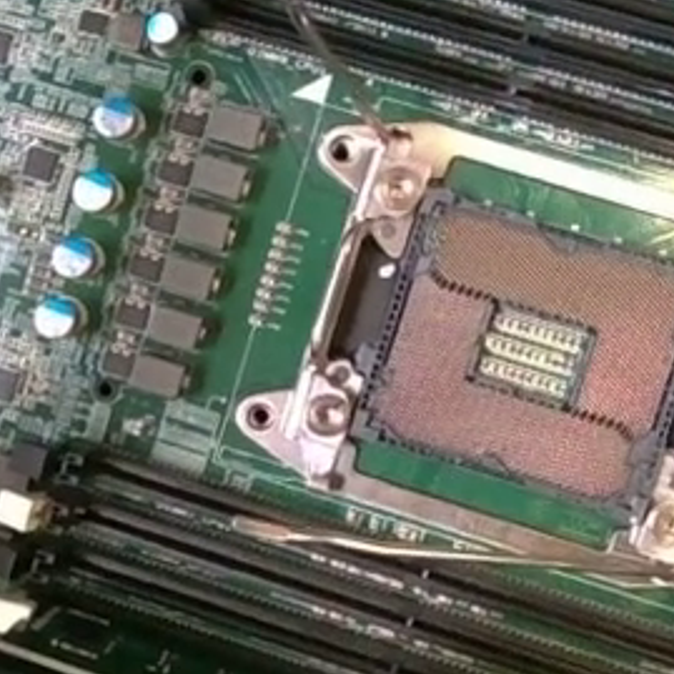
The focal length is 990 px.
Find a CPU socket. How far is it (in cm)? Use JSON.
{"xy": [607, 377], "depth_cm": 19.2}
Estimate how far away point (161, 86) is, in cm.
20.2
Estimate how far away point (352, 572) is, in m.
0.201
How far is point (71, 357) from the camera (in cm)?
20.6
